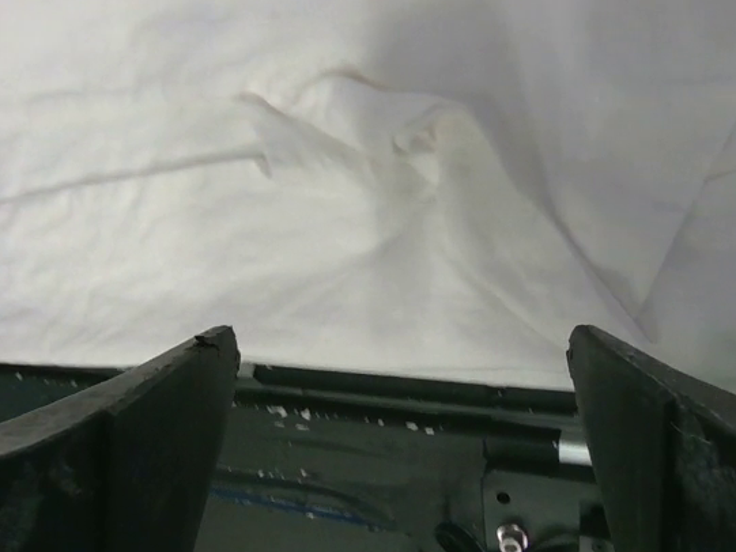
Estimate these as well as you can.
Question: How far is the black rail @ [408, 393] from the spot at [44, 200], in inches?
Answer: 8.7 inches

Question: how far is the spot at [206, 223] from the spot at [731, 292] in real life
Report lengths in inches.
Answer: 8.9 inches

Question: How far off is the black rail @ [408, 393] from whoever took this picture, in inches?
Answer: 10.7 inches

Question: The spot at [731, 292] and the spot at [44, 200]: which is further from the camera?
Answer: The spot at [44, 200]

